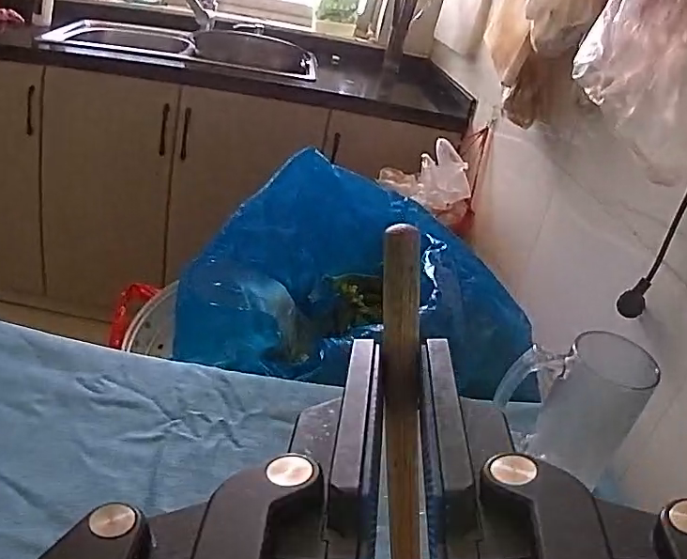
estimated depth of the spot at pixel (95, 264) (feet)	4.9
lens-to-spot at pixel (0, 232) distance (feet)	4.7
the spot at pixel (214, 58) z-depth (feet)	4.6
